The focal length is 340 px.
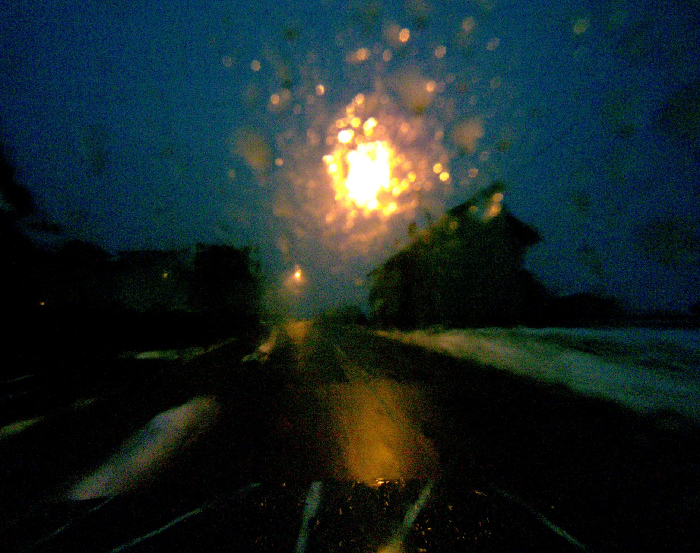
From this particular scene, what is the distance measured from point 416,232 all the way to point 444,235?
812 cm

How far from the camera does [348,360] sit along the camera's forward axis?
11218 millimetres

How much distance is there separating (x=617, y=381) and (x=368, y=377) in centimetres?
493

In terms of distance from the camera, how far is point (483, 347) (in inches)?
466

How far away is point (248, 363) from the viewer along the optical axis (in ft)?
31.3

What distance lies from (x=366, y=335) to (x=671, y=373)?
16196mm

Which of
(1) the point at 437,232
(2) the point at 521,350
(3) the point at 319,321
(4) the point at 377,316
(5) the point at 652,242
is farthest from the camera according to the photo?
(3) the point at 319,321

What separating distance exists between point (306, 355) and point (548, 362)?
7302 millimetres

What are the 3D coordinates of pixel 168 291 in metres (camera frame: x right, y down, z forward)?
(-17.97, 1.41, 31.80)

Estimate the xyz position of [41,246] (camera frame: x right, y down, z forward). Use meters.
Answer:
(-26.68, -2.64, 27.18)

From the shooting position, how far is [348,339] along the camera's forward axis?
19607 mm

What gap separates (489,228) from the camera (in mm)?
29982

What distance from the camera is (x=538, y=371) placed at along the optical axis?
8232mm

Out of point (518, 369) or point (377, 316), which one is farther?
point (377, 316)

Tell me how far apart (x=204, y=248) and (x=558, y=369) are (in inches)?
577

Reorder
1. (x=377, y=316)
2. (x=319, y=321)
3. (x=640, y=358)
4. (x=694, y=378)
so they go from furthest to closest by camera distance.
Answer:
(x=319, y=321), (x=377, y=316), (x=640, y=358), (x=694, y=378)

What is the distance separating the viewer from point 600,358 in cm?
834

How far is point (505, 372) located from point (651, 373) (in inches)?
99.2

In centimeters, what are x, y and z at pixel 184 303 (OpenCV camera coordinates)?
(-1908, 310, 3703)

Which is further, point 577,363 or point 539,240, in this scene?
point 539,240

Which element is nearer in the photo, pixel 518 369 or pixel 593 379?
pixel 593 379

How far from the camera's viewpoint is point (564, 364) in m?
8.41

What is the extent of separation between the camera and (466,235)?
29.7 meters
